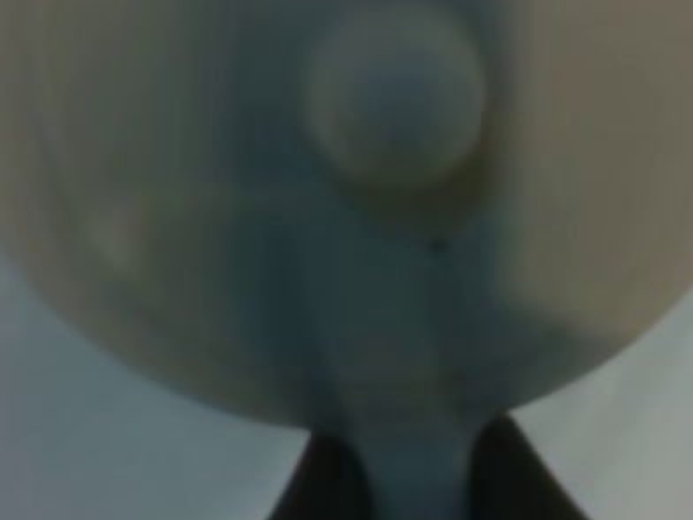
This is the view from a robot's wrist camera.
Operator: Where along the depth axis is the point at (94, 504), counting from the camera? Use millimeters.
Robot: The point at (94, 504) sits about 187 mm away.
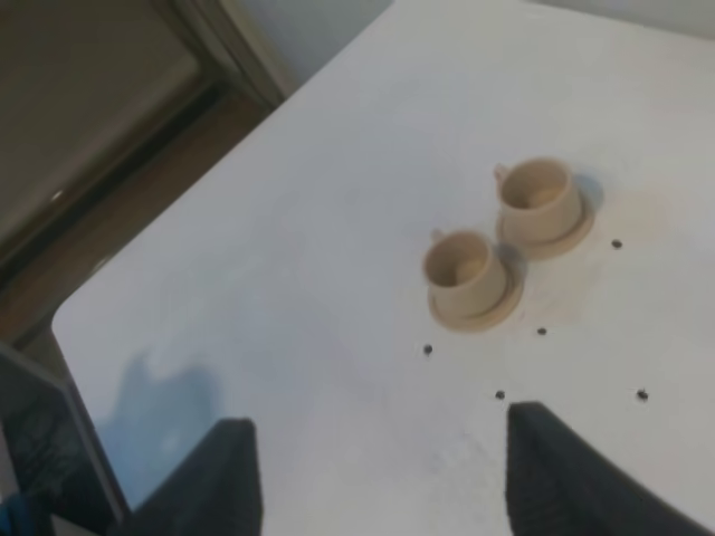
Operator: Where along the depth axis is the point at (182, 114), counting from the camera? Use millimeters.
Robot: The point at (182, 114) sits about 2573 mm away.
